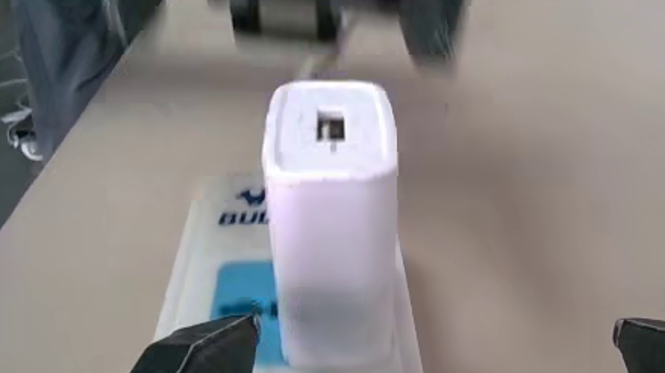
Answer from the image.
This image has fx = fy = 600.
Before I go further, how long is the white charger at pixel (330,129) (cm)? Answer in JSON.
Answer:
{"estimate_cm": 6}
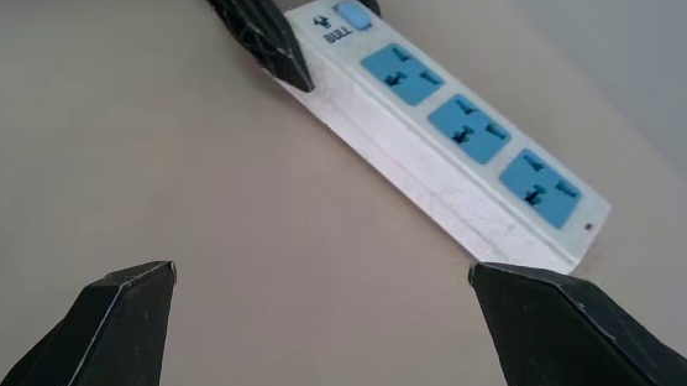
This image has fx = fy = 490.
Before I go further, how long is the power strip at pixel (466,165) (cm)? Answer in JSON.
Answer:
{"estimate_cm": 18}
